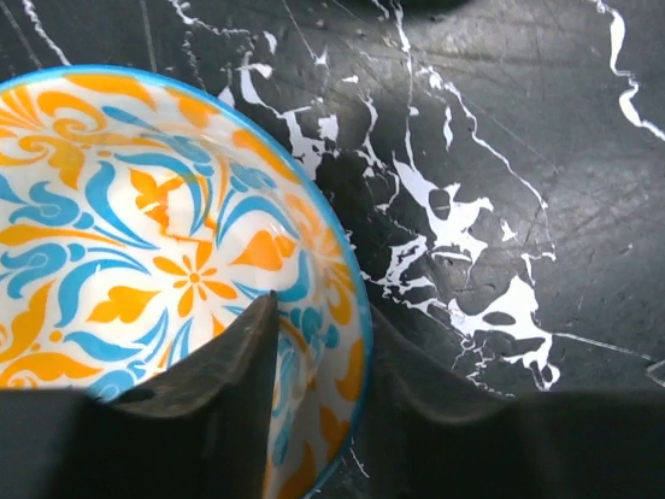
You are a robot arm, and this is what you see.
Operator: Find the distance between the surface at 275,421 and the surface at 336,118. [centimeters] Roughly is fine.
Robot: Roughly 9 centimeters in a straight line.
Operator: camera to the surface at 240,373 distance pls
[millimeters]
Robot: I'd estimate 87 millimeters.
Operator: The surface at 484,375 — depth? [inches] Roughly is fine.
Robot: Approximately 6 inches.
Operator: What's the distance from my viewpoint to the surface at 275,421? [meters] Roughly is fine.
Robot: The camera is 0.13 meters from the surface at 275,421.
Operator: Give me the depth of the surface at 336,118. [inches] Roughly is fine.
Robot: 6 inches, roughly.
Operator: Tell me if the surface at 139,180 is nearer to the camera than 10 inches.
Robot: yes
